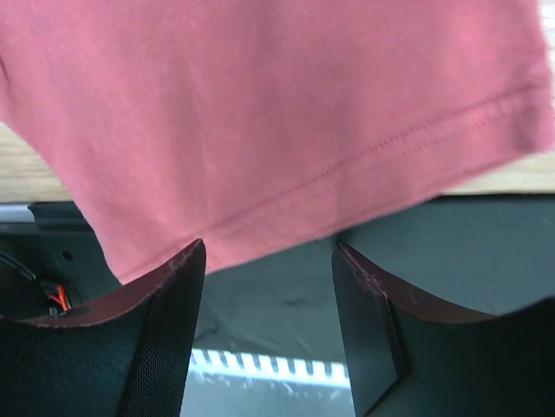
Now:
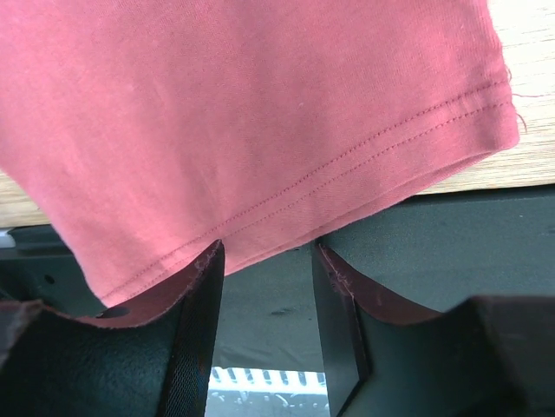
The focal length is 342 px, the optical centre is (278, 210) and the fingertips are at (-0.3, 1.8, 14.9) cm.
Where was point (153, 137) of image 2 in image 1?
[183, 120]
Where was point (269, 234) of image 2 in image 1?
[291, 224]
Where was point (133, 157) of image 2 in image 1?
[161, 139]
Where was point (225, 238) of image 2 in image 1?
[246, 226]
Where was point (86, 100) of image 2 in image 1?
[118, 78]
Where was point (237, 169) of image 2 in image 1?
[264, 158]
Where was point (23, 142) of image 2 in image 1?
[52, 118]
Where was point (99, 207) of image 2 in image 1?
[122, 187]
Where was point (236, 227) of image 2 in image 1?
[258, 215]
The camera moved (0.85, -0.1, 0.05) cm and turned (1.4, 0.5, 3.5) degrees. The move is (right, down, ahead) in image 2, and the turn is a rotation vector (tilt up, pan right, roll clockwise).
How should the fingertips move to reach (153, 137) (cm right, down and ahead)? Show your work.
Same point in image 1: (183, 120)
Lens distortion: small
Without the rotation = (183, 120) rotated by (-1.4, -0.5, -3.5) degrees = (175, 135)
Parallax in x = 175 - 153 = 22 px
Pixels from centre = 175 - 278 = -103 px
Depth = (focal length * move right - pixels from centre * move ahead) / parallax = (342 * 0.85 - (-103) * 0.05) / 22 = (290.7 - (-5.15)) / 22 = 295.85 / 22 = 13.4 cm
Right of the camera = (x - centre x) * depth / focal length = (153 - 278) * 13.4 / 342 = -4.9 cm
Down from the camera = (y - centre y) * depth / focal length = (137 - 210) * 13.4 / 342 = -2.9 cm
From the fingertips = (right, down, depth) - fingertips = (-4.9, -2.9, 13.4) - (-0.3, 1.8, 14.9) = (-4.6, -4.7, -1.5) cm
Between the fingers? no
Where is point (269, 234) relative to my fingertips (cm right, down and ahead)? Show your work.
Same point in image 1: (291, 224)
Lens distortion: small
Without the rotation = (291, 224) rotated by (-1.4, -0.5, -3.5) degrees = (289, 232)
Parallax in x = 289 - 269 = 20 px
Pixels from centre = 289 - 278 = 11 px
Depth = (focal length * move right - pixels from centre * move ahead) / parallax = (342 * 0.85 - 11 * 0.05) / 20 = (290.7 - 0.55) / 20 = 290.15 / 20 = 14.5 cm
Right of the camera = (x - centre x) * depth / focal length = (269 - 278) * 14.5 / 342 = -0.4 cm
Down from the camera = (y - centre y) * depth / focal length = (234 - 210) * 14.5 / 342 = 1.0 cm
From the fingertips = (right, down, depth) - fingertips = (-0.4, 1.0, 14.5) - (-0.3, 1.8, 14.9) = (-0.1, -0.8, -0.4) cm
Between the fingers? yes
